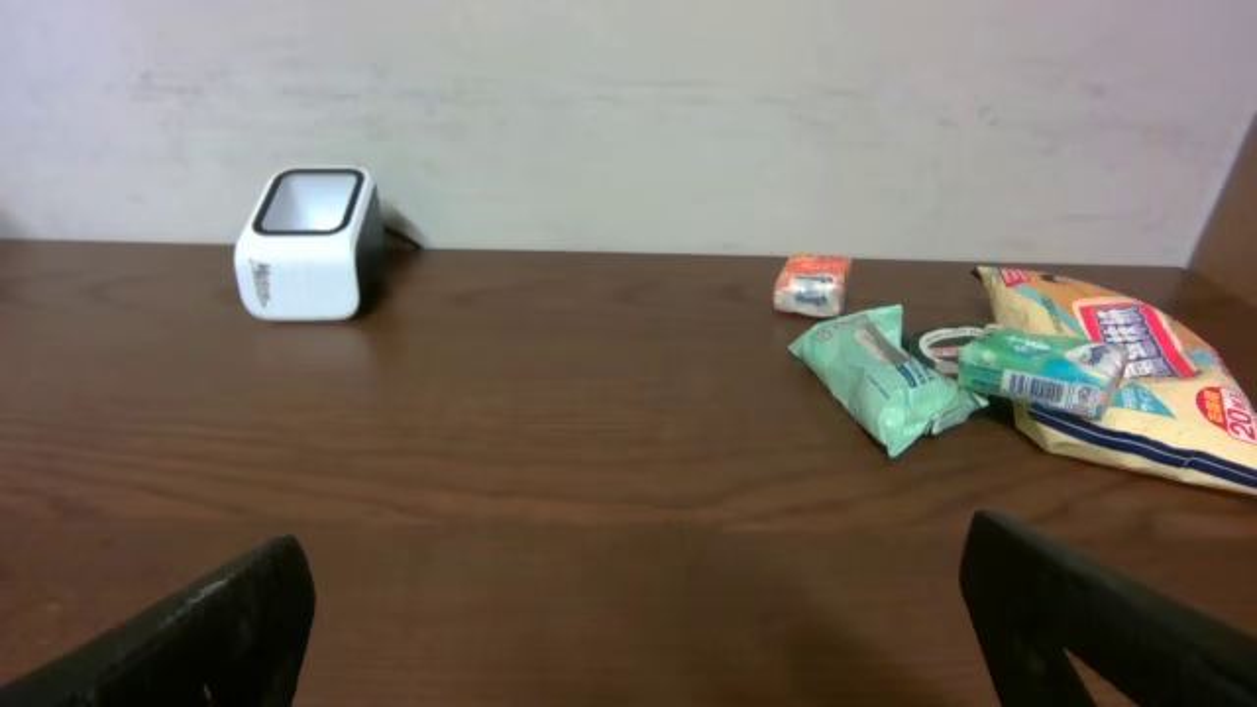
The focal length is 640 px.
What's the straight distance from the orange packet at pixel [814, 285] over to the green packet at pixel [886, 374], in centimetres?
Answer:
13.8 centimetres
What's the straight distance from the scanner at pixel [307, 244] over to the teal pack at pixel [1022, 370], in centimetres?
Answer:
47.2 centimetres
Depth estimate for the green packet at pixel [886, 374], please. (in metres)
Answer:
0.379 metres
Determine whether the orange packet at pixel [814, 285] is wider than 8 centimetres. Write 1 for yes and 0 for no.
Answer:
0
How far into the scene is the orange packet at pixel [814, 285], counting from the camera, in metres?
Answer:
0.501 metres
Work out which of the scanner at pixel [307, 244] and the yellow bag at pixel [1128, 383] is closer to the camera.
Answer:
The yellow bag
